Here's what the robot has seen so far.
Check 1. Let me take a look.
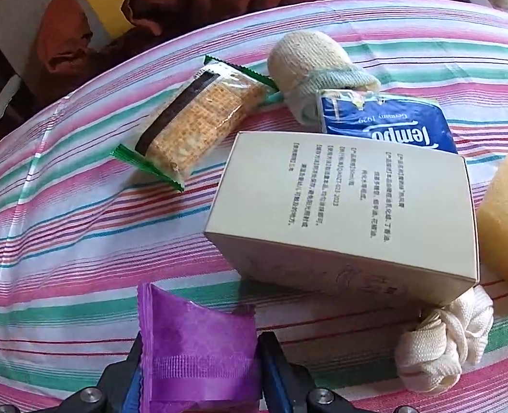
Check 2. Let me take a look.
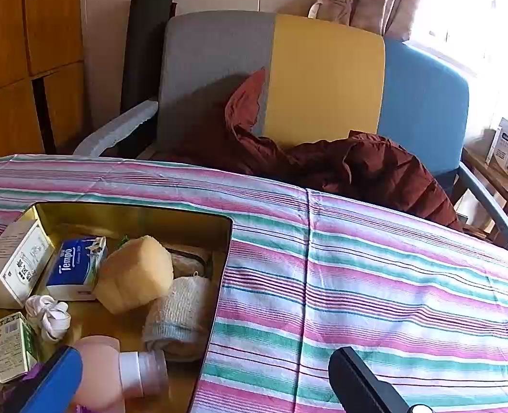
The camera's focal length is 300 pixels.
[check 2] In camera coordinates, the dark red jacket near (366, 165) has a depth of 64.3 centimetres.
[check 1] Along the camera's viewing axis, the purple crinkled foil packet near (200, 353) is 9.0 centimetres out.
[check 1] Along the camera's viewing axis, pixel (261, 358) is 10.0 centimetres out.
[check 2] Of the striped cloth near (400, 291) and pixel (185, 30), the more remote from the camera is pixel (185, 30).
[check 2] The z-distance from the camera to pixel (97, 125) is 133.0 centimetres.
